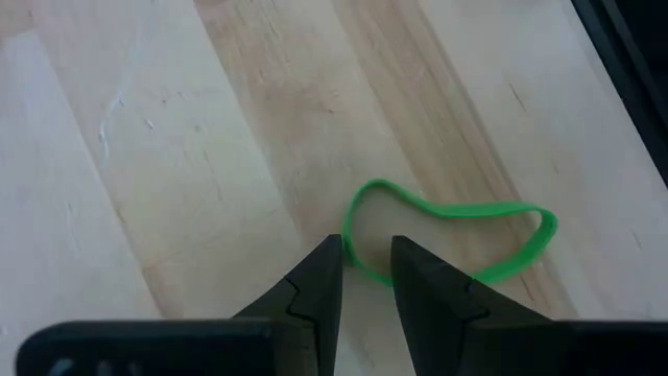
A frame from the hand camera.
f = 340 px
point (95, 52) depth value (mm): 102
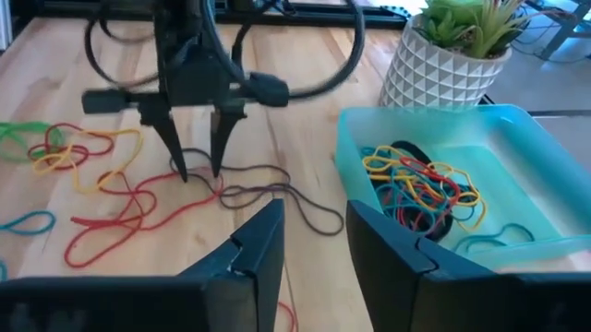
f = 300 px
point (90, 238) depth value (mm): 274
